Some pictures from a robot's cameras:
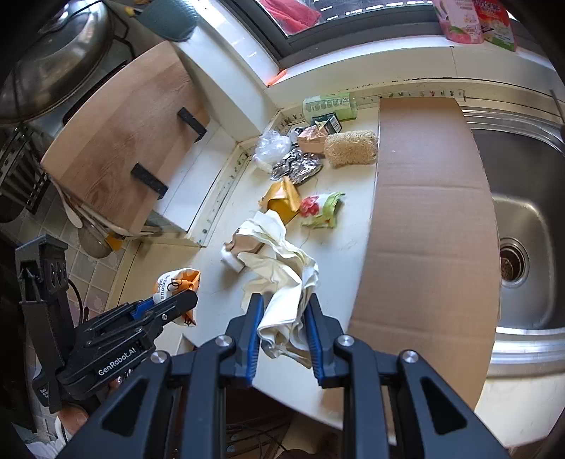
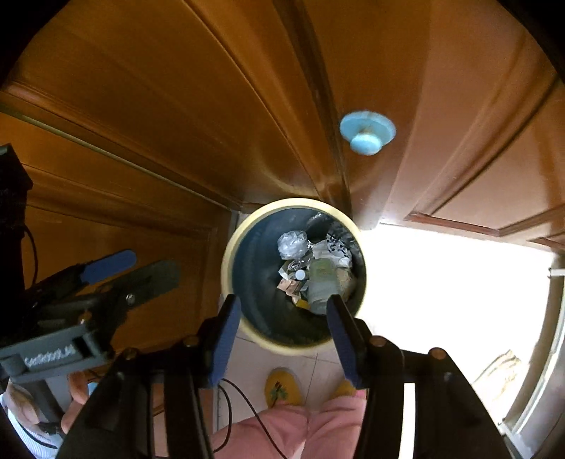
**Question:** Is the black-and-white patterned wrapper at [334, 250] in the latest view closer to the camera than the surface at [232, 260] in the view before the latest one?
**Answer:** no

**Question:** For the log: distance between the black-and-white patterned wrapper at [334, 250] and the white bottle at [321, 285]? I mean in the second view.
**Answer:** 0.096 m

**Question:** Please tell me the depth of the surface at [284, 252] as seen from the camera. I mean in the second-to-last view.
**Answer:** 0.122 m

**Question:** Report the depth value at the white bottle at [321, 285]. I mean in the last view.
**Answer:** 0.423 m

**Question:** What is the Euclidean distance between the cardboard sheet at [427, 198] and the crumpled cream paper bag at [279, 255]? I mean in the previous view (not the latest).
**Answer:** 0.213 m

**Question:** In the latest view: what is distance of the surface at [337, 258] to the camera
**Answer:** 0.474 m

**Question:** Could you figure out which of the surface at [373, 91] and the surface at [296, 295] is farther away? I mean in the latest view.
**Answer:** the surface at [296, 295]

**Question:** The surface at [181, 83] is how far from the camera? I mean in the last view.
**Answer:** 0.102 m

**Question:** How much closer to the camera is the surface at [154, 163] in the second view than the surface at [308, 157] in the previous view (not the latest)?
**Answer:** 0.074 m

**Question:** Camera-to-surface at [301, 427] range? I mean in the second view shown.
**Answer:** 0.365 m

